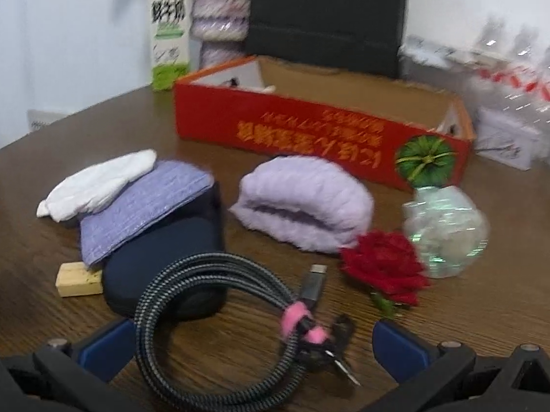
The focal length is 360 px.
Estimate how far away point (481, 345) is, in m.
0.19
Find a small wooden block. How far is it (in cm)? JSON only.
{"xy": [79, 274], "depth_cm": 21.3}
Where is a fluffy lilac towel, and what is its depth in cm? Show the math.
Location: (304, 201)
Edge pixels: (242, 176), (370, 227)
Apparent size = sqrt((370 - 242)^2 + (227 - 176)^2) = 138 px
Physical size ≈ 9.8 cm
Depth = focal length * physical size / apparent size = 360 * 9.8 / 138 = 25.6 cm
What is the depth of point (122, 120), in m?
0.49
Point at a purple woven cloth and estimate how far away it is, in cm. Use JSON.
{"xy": [142, 211], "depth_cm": 22.4}
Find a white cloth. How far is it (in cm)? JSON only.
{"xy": [98, 186], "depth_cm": 26.9}
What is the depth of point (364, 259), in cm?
21.2
